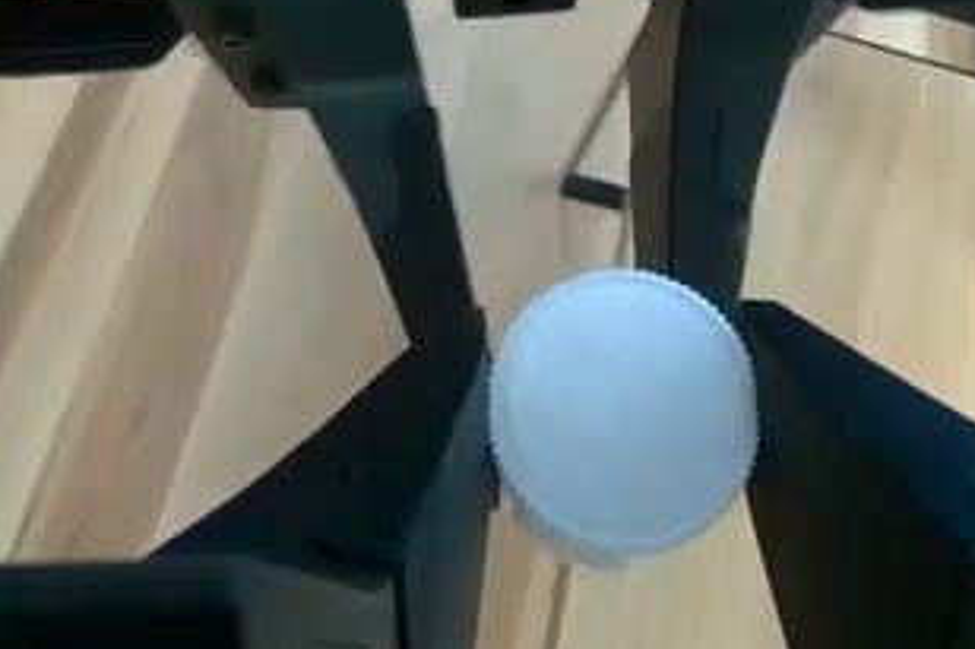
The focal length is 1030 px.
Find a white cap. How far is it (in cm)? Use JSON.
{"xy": [618, 378], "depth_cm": 9.7}
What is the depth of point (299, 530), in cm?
6.2
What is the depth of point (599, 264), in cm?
43.4
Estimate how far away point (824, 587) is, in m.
0.079
